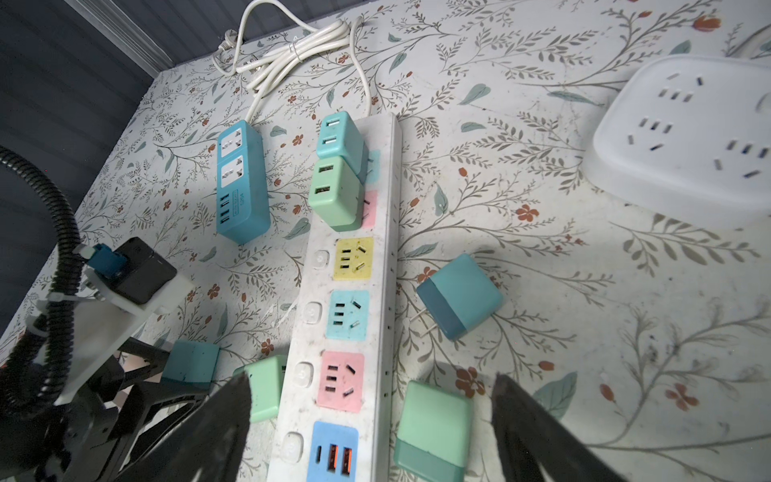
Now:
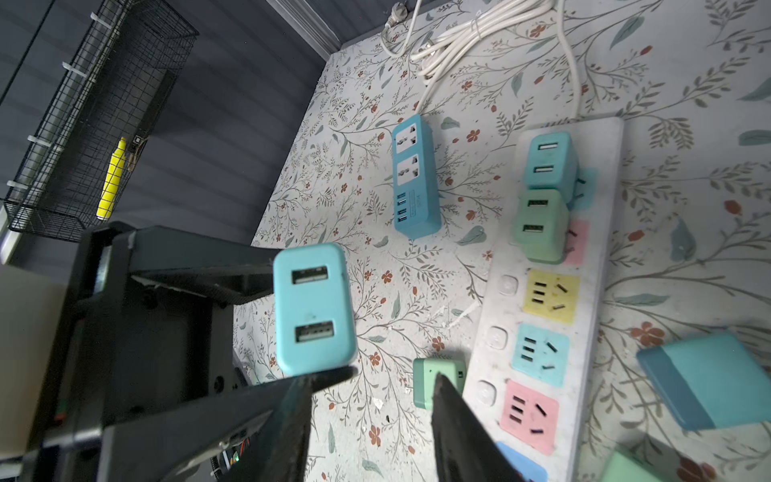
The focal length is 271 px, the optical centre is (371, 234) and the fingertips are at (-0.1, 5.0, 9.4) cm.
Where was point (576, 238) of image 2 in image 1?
[369, 205]
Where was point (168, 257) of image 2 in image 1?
out of view
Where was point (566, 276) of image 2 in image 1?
[364, 238]
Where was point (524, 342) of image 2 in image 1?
[335, 308]
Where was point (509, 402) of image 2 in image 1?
[325, 374]
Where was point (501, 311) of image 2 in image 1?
[316, 285]
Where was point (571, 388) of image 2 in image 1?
[372, 336]
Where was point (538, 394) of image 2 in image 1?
[348, 354]
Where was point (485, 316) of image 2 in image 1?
[302, 295]
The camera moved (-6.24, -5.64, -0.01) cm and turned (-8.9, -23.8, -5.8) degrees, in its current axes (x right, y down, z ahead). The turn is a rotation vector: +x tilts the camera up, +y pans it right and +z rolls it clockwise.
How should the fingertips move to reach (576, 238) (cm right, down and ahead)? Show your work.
Same point in image 1: (369, 205)
Lens distortion: small
Without the rotation = (369, 205) rotated by (8.9, 23.8, 5.8) degrees = (496, 162)
Parallax in x = 496 - 576 = -80 px
Pixels from centre = 496 - 371 = 125 px
Depth = (focal length * move right - pixels from centre * move ahead) / parallax = (271 * (-6.24) - 125 * (-0.01)) / (-80) = (-1691.04 - (-1.25)) / (-80) = -1689.79 / (-80) = 21.1 cm
Right of the camera = (x - centre x) * depth / focal length = (576 - 371) * 21.1 / 271 = 16.0 cm
Down from the camera = (y - centre y) * depth / focal length = (238 - 234) * 21.1 / 271 = 0.3 cm
From the fingertips = (right, down, depth) - fingertips = (16.0, 0.3, 21.1) - (-0.1, 5.0, 9.4) = (16.1, -4.7, 11.7) cm
Between the fingers? no
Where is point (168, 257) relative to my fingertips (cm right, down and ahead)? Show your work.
Same point in image 1: out of view, so can't triangulate
Depth by eye ~ 10.7 cm
Right of the camera = (x - centre x) * depth / focal length = (168 - 371) * 10.7 / 271 = -8.0 cm
Down from the camera = (y - centre y) * depth / focal length = (257 - 234) * 10.7 / 271 = 0.9 cm
From the fingertips = (right, down, depth) - fingertips = (-8.0, 0.9, 10.7) - (-0.1, 5.0, 9.4) = (-7.9, -4.1, 1.3) cm
Between the fingers? no
